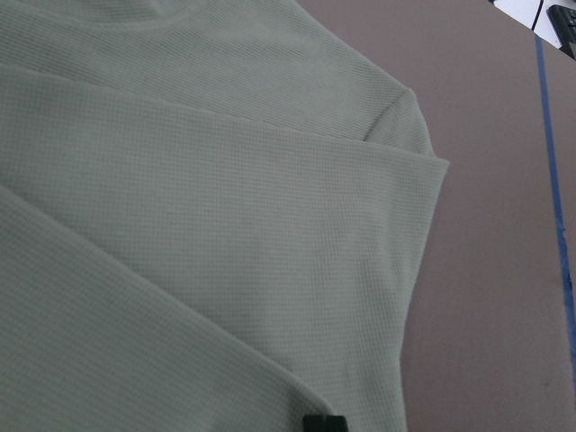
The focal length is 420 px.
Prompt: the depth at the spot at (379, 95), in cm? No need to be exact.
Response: 29

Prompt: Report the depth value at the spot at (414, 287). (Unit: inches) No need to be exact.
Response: 10

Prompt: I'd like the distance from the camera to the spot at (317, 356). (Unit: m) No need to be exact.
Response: 0.20

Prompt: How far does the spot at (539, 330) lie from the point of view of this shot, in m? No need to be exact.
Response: 0.29

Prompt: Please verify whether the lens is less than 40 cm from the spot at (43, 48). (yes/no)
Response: Yes.

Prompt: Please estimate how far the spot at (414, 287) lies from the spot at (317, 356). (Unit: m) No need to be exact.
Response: 0.08

